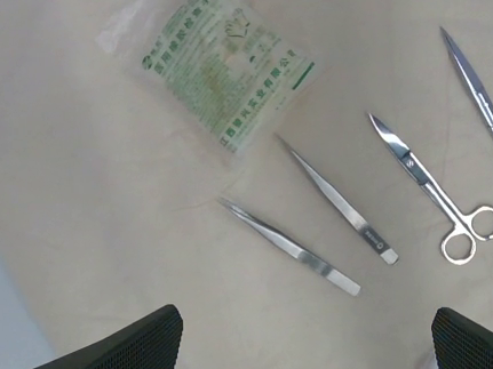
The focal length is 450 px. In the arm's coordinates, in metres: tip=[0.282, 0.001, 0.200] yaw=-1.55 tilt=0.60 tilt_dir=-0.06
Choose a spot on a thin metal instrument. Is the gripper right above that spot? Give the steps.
Thin metal instrument: at (270, 232)
Spot straight below the gripper: (295, 213)
Offset right in the image ≈ -0.018 m
Offset up in the image ≈ -0.014 m
Image right, in the arm's axes = (cos(yaw), sin(yaw)) = (cos(-1.55), sin(-1.55)) = (0.021, -1.000)
Image up, in the arm's axes = (-sin(yaw), cos(yaw)) = (1.000, 0.021)
Move = offset right * image right + offset up * image up = -0.018 * (0.021, -1.000) + (-0.014) * (1.000, 0.021) = (-0.014, 0.018) m
New position = tip + move = (0.282, 0.001) + (-0.014, 0.018) = (0.268, 0.019) m
Length of the move = sqrt((-0.014)^2 + 0.018^2) = 0.023 m
Lined up (within 0.02 m)? 0.023 >= 0.02, so no
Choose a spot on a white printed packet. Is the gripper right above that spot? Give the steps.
White printed packet: at (206, 48)
Spot straight below the gripper: (295, 213)
Offset right in the image ≈ -0.054 m
Offset up in the image ≈ 0.107 m
Image right, in the arm's axes = (cos(yaw), sin(yaw)) = (cos(-1.55), sin(-1.55)) = (0.021, -1.000)
Image up, in the arm's axes = (-sin(yaw), cos(yaw)) = (1.000, 0.021)
Move = offset right * image right + offset up * image up = -0.054 * (0.021, -1.000) + 0.107 * (1.000, 0.021) = (0.106, 0.056) m
New position = tip + move = (0.282, 0.001) + (0.106, 0.056) = (0.388, 0.057) m
Length of the move = sqrt(0.106^2 + 0.056^2) = 0.120 m
Lined up (within 0.02 m)? 0.120 >= 0.02, so no
